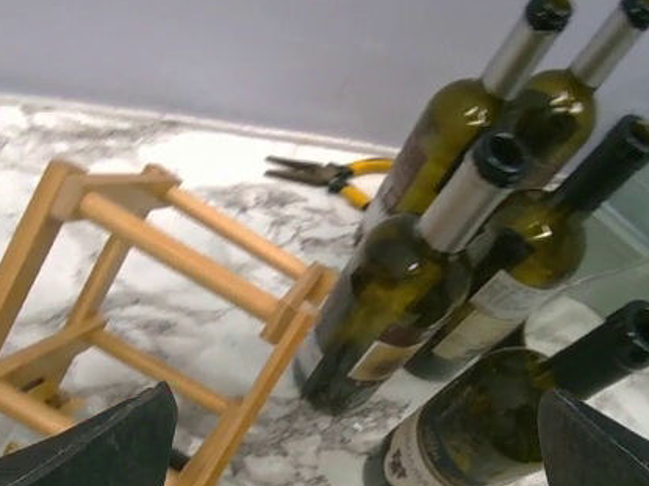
Prompt: Would the black cap at [551, 7] be on the right or left hand side of a person looking over the camera's shoulder?
Response: right

Prompt: To close the sideways distance to the black cap at [551, 7], should the arm shift right or left as seen by the wrist camera?
Response: right

